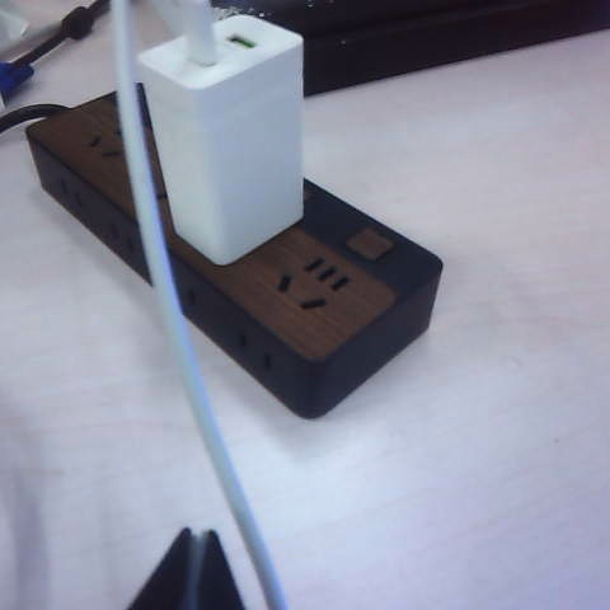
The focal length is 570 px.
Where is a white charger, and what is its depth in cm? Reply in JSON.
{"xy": [223, 89], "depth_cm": 16.3}
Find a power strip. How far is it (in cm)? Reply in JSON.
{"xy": [329, 299], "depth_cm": 19.4}
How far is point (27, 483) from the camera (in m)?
0.19
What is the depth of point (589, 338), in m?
0.22
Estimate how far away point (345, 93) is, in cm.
35.0
